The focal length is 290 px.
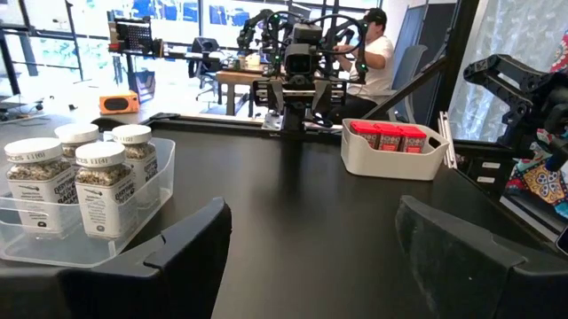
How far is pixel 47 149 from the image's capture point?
287mm

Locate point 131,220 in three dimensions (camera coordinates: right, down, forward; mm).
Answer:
(-167, 62, 308)

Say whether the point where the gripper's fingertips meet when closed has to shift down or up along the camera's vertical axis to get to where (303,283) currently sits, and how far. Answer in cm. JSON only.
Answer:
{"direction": "down", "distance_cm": 9.0}

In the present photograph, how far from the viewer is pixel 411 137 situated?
531 mm

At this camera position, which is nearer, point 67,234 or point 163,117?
point 67,234

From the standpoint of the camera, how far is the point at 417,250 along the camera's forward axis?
91 millimetres

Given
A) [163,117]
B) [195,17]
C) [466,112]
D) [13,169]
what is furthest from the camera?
[195,17]

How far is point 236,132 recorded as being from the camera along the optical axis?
0.61m

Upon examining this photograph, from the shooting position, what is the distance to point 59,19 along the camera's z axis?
279.9 centimetres

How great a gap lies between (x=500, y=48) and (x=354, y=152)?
2.04 metres

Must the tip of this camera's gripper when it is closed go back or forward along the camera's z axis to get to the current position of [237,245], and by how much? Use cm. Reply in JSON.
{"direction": "forward", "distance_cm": 18.5}

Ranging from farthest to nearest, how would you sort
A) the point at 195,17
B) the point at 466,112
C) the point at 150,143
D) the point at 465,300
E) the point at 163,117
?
the point at 195,17
the point at 466,112
the point at 163,117
the point at 150,143
the point at 465,300

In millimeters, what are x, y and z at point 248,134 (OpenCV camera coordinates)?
(-80, -60, 612)

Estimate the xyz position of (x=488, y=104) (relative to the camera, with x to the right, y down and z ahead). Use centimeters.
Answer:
(140.4, -40.6, 197.8)

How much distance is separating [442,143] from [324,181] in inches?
8.83

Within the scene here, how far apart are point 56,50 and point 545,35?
13.028ft

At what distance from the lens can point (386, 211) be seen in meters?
0.37

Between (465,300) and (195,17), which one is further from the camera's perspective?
(195,17)

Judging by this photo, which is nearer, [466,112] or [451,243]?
[451,243]

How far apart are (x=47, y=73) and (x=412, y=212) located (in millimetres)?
3902

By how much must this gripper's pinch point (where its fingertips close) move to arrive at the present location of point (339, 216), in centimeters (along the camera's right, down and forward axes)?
(5.5, 4.8, 24.3)

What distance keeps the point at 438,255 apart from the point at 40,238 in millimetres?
358

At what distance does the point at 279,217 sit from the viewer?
342 millimetres

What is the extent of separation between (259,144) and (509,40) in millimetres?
2071

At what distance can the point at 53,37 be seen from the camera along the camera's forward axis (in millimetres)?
2807

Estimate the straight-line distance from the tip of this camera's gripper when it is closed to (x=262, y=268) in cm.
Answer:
18.3

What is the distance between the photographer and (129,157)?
0.33 metres
